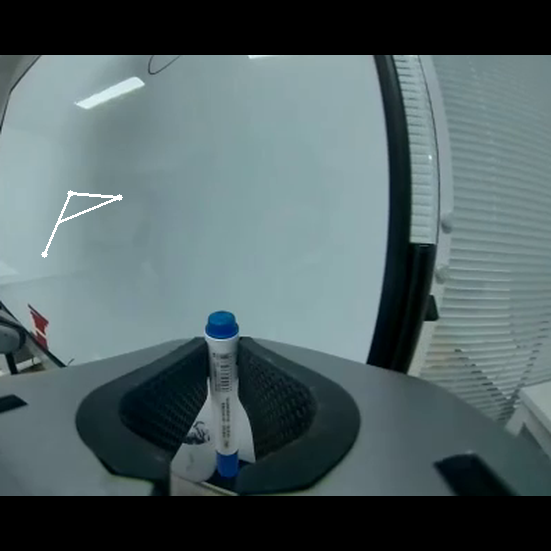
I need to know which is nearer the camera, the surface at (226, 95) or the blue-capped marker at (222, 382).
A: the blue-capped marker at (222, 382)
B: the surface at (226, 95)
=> A
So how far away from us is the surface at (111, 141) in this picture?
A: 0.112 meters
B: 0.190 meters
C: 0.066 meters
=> B
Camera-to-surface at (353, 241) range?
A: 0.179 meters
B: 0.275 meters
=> A
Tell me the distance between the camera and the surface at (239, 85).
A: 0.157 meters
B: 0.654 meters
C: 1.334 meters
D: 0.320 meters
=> A
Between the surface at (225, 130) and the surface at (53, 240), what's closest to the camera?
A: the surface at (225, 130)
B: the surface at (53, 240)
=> A
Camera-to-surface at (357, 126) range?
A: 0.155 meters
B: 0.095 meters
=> A
